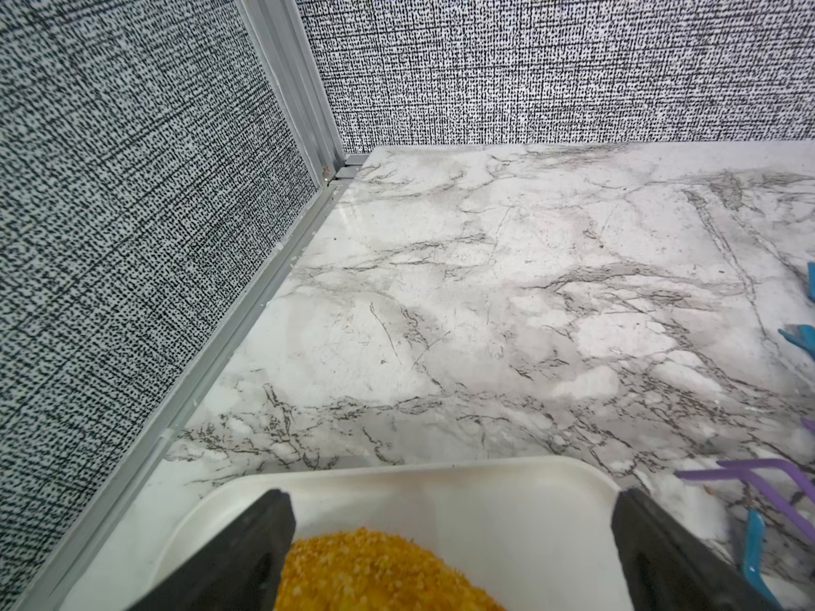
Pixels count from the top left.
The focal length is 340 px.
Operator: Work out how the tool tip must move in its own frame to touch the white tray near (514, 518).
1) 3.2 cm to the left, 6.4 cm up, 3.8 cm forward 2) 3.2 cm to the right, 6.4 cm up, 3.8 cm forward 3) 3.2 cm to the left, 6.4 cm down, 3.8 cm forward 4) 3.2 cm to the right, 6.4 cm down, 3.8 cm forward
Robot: 4
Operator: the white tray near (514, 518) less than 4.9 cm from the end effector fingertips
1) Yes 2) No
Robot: 2
